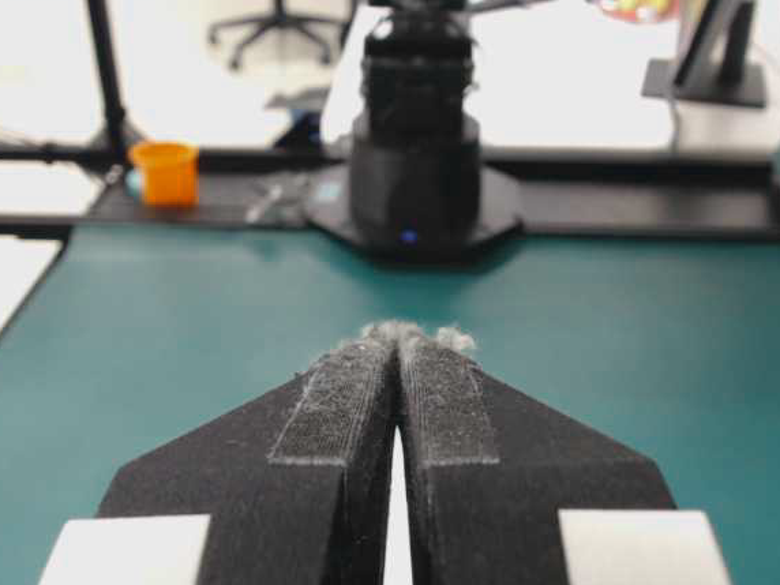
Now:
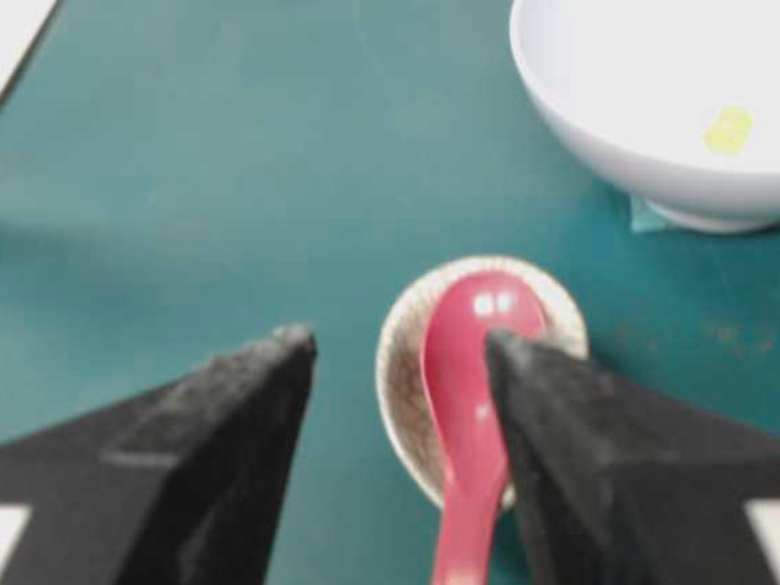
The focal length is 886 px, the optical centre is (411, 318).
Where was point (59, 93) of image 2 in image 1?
out of view
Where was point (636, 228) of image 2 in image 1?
out of view
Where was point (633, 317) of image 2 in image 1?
out of view
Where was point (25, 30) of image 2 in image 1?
out of view
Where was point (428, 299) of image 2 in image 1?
out of view
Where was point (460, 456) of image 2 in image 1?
out of view
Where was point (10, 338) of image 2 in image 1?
out of view
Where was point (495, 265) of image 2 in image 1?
out of view
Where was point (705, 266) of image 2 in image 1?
out of view
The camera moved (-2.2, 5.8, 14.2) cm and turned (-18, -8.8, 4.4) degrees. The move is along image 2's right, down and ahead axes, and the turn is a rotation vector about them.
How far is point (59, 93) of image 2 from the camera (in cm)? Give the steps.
Same point in image 1: out of view, so can't triangulate
Depth ≈ 43.1 cm
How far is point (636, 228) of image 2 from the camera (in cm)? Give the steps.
Same point in image 1: out of view, so can't triangulate
Depth ≈ 32.3 cm
